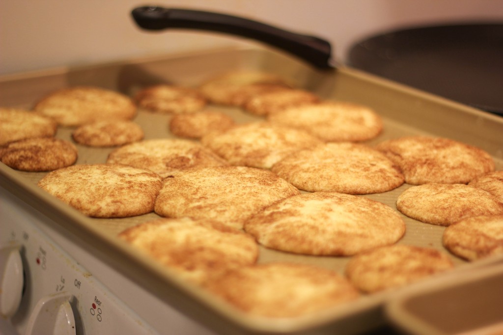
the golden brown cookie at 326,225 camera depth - 0.43 m.
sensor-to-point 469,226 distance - 0.44 m.
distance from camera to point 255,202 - 0.46 m.
